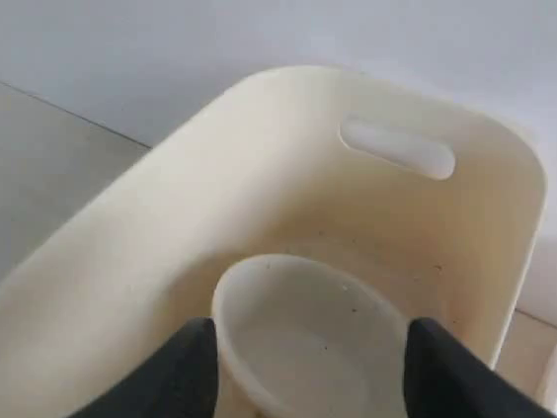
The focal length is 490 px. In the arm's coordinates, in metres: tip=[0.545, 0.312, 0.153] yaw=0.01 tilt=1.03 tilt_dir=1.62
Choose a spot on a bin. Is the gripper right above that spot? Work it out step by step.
Bin: at (291, 168)
Spot straight below the gripper: below the image
Gap right in the image ≈ -0.018 m
Gap up in the image ≈ 0.186 m
Image right, in the arm's axes = (cos(yaw), sin(yaw)) = (cos(0.01), sin(0.01)) = (1.000, 0.010)
Image up, in the arm's axes = (-sin(yaw), cos(yaw)) = (-0.010, 1.000)
Move = gap right × image right + gap up × image up = -0.018 × (1.000, 0.010) + 0.186 × (-0.010, 1.000) = (-0.020, 0.186) m
Target = tip + move = (0.545, 0.312) + (-0.020, 0.186) = (0.525, 0.498) m
Distance to move = √((-0.020)² + 0.186²) = 0.187 m
Lined up (within 0.02 m)? 0.187 ≥ 0.02, so no
